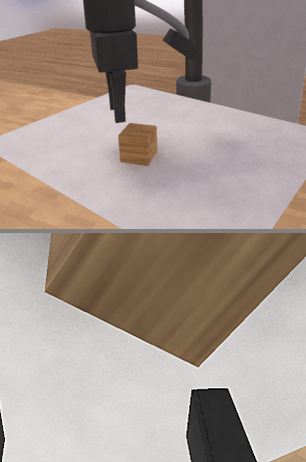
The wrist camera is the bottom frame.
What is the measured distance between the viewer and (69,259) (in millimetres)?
133

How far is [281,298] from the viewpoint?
0.21 metres

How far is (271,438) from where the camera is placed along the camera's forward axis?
25.4cm

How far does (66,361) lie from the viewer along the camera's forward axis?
8.52 inches

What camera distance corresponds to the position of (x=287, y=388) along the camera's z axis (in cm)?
23.6

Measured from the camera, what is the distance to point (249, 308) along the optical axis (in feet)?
0.48

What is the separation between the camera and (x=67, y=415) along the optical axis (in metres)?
0.23

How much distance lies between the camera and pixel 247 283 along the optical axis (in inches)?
5.59
